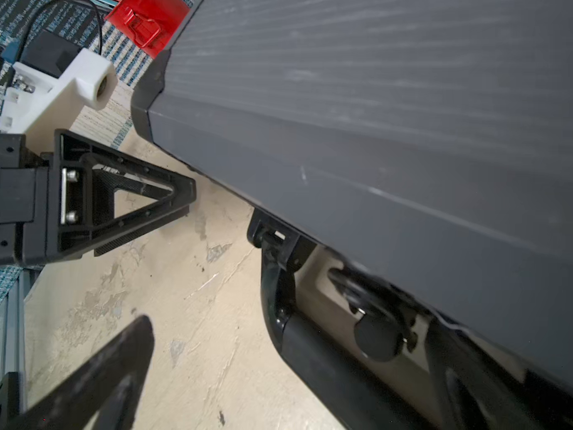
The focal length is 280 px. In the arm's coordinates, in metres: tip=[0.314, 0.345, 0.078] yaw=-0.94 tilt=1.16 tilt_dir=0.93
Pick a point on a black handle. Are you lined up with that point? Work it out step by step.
Black handle: at (312, 350)
Where the gripper would land, going straight down: (350, 351)
Error right in the picture ~ -0.019 m
Error up in the picture ~ 0.001 m
Picture right, in the arm's axes = (cos(yaw), sin(yaw)) = (cos(-0.94), sin(-0.94)) = (0.590, -0.808)
Picture up, in the arm's axes = (-sin(yaw), cos(yaw)) = (0.808, 0.590)
Move = error right * picture right + error up * picture up = -0.019 * (0.590, -0.808) + 0.001 * (0.808, 0.590) = (-0.010, 0.016) m
Goal = tip + move = (0.314, 0.345) + (-0.010, 0.016) = (0.304, 0.361) m
Distance to move = sqrt((-0.010)**2 + 0.016**2) = 0.019 m
Lined up (within 0.02 m)? 0.019 < 0.02, so yes
